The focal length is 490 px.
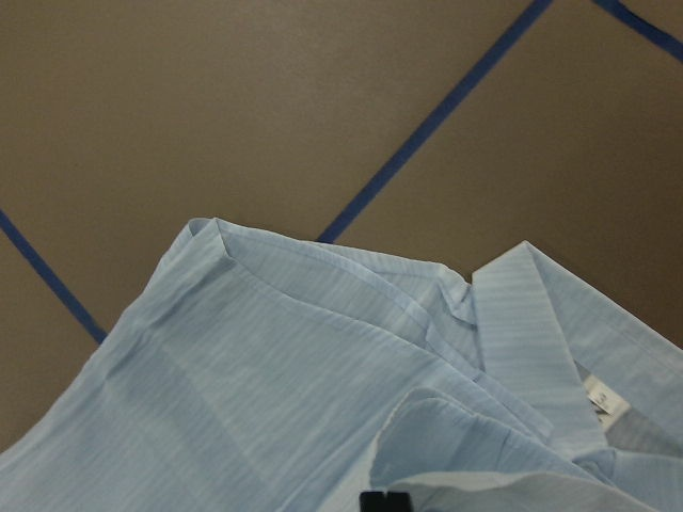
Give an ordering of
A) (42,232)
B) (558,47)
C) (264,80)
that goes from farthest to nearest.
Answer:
1. (42,232)
2. (264,80)
3. (558,47)

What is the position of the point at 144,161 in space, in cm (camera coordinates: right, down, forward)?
(-14.6, -6.9, 36.4)

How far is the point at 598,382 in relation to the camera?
28.4cm

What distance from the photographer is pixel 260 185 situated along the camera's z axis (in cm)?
34.1

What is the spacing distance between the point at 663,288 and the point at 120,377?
0.352 metres

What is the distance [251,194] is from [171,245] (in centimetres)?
6.9

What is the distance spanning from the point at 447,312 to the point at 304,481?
5.51 inches

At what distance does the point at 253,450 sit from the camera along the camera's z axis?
32.1 centimetres

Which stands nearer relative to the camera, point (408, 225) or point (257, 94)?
point (408, 225)

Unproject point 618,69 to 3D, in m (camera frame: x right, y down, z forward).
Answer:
(0.171, -0.114, 0.304)

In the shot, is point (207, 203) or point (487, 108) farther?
point (207, 203)

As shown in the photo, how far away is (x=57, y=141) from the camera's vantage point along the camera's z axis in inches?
15.05

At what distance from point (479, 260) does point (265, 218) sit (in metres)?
0.144

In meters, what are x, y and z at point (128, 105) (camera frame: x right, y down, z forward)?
(-0.162, -0.113, 0.373)

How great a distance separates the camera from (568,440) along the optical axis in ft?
0.928

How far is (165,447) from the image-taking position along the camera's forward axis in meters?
0.330

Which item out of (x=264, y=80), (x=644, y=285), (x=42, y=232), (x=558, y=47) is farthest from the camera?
(x=42, y=232)

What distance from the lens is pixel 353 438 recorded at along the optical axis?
30.9 centimetres

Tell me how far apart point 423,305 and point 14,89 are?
36.5cm

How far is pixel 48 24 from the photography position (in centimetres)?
39.9

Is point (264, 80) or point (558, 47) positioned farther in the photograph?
point (264, 80)

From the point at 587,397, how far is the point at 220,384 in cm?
22.6

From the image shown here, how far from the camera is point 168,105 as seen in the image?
366mm
